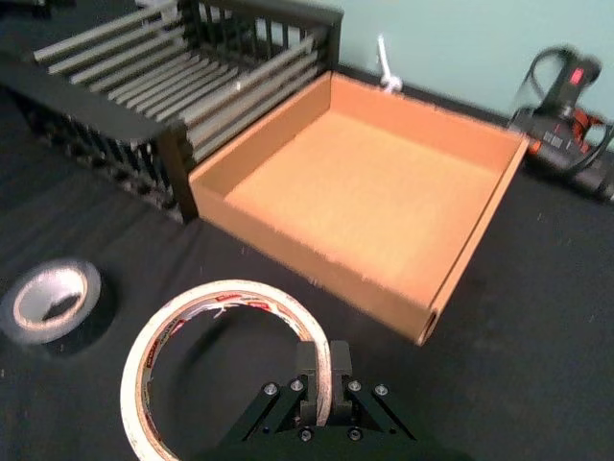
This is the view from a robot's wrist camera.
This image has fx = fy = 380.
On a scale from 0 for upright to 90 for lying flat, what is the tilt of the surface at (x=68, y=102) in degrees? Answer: 89
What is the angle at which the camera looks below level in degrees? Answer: 48
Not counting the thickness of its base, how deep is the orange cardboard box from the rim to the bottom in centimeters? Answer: 3.7
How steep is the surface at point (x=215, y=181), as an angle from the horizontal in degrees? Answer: 88
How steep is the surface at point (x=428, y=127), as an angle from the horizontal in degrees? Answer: 86
